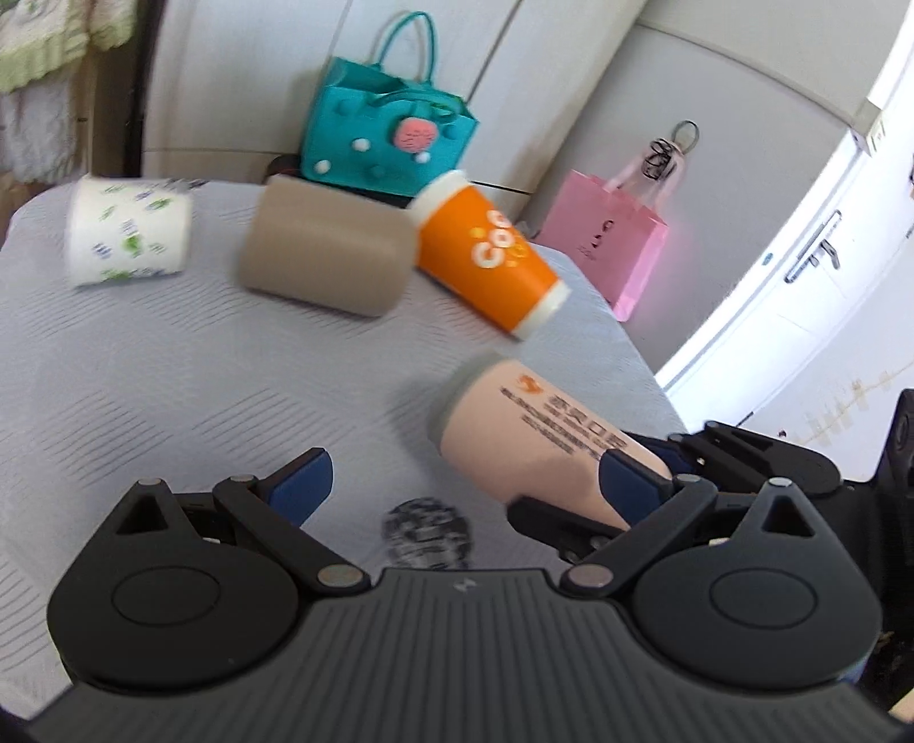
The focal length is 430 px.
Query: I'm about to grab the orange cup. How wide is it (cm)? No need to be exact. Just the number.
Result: 7
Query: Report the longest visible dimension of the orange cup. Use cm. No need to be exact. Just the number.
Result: 14
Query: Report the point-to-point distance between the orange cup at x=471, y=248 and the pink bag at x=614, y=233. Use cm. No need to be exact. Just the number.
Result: 70
